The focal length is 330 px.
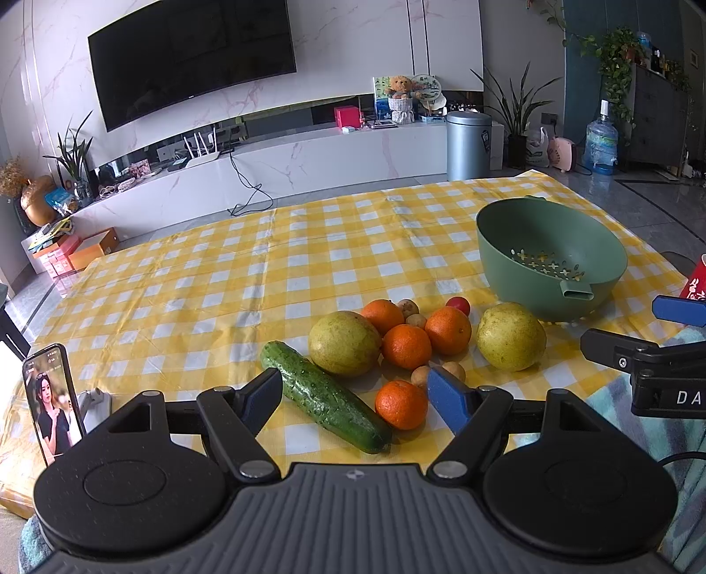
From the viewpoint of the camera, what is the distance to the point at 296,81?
1.593m

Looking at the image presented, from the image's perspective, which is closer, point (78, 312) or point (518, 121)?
point (78, 312)

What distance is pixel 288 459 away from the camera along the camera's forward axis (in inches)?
9.73

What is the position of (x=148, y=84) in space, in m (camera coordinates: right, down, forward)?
(-1.172, -1.197, 1.309)

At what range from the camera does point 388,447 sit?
249 millimetres

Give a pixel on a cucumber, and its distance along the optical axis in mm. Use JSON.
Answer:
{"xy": [324, 397], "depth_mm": 256}

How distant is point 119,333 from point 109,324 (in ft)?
0.150

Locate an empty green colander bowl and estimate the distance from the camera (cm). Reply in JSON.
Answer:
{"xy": [551, 256], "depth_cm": 41.4}

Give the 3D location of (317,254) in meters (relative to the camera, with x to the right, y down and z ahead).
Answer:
(-0.056, -0.060, 0.487)

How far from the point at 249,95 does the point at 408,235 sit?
5.492 ft

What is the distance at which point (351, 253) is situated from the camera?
48.2cm

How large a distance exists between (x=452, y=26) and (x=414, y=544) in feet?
7.565

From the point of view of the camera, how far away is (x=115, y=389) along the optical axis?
313 millimetres

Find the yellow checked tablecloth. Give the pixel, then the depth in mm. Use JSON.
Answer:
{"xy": [220, 274], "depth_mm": 480}

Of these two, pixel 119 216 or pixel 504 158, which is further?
pixel 504 158

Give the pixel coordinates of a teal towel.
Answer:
(688,424)

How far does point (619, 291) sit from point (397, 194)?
1.451 feet

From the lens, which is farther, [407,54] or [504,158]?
[504,158]

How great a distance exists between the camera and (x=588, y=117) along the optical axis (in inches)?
74.26

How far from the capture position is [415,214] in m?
0.562

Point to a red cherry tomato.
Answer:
[458, 304]

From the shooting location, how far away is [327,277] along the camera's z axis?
44.1 cm

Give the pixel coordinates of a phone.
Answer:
(54, 404)
